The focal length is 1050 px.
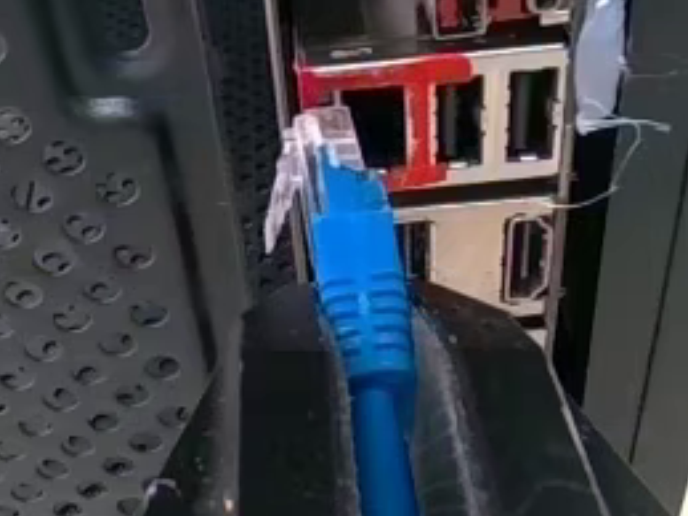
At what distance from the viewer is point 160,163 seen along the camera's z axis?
0.416 feet

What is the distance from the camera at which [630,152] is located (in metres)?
0.136

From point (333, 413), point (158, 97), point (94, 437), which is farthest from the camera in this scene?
point (94, 437)

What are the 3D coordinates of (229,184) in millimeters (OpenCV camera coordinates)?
(-14, -9, 130)

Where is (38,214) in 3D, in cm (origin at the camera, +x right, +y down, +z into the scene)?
(-3.8, -0.6, 13.0)

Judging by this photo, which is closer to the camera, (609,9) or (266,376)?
(266,376)

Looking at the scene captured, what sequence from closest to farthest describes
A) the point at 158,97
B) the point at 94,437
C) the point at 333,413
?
the point at 333,413, the point at 158,97, the point at 94,437

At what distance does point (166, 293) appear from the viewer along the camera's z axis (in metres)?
0.141

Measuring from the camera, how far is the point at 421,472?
0.253 ft

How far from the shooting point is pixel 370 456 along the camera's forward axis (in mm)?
79

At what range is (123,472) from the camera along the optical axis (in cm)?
16.8

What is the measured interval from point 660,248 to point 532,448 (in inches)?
3.35

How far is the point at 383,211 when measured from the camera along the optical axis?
9.8 cm

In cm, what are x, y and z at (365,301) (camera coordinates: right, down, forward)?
(0.2, 0.4, 8.7)

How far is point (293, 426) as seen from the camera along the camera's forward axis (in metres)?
0.069

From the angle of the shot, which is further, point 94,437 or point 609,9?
point 94,437

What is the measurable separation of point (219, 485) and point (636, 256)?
0.314 feet

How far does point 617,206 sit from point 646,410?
42mm

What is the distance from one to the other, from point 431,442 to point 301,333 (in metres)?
0.013

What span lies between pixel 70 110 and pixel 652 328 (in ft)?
0.294

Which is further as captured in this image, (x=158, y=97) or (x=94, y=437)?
(x=94, y=437)

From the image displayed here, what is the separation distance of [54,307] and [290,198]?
3.9 cm

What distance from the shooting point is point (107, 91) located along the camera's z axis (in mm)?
120
